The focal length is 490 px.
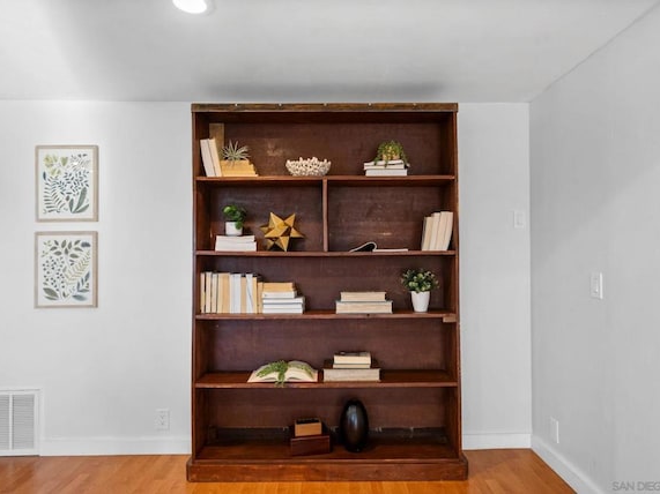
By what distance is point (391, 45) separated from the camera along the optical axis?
2471 millimetres

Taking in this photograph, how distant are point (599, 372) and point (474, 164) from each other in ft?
5.01

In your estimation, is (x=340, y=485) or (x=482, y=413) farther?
(x=482, y=413)

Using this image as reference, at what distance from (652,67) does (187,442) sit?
3311 millimetres

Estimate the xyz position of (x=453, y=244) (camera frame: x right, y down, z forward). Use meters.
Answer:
(0.75, -0.02, 2.99)

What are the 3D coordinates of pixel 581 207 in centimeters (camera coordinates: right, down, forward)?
(136, -21, 266)

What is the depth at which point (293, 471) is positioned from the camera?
2863mm

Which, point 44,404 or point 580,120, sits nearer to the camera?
point 580,120

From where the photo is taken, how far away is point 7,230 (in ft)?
10.8

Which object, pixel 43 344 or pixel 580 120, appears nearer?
pixel 580 120

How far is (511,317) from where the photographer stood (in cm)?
334

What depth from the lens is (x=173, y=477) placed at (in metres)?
2.92

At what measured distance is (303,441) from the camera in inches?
116

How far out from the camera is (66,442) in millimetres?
3252

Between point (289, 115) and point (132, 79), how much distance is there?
0.95m

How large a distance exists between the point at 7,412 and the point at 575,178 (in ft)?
12.5

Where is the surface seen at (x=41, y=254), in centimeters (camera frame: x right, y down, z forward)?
(-192, 5, 327)

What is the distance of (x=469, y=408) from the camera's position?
11.0 ft

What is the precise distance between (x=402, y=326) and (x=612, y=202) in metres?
1.46

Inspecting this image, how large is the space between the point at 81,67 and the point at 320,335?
2137mm

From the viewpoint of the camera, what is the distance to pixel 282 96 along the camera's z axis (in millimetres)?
3211
